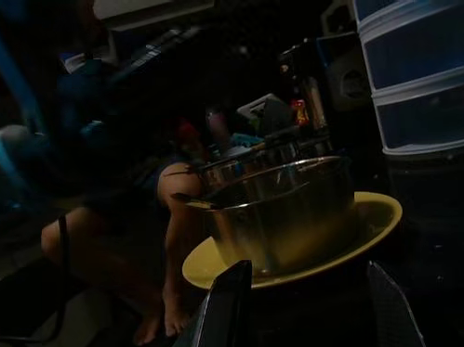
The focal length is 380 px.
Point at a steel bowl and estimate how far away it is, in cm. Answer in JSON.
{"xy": [280, 212], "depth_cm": 28.7}
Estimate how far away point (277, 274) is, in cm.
30.0
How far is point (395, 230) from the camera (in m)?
0.339
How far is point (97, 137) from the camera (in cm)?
20.9
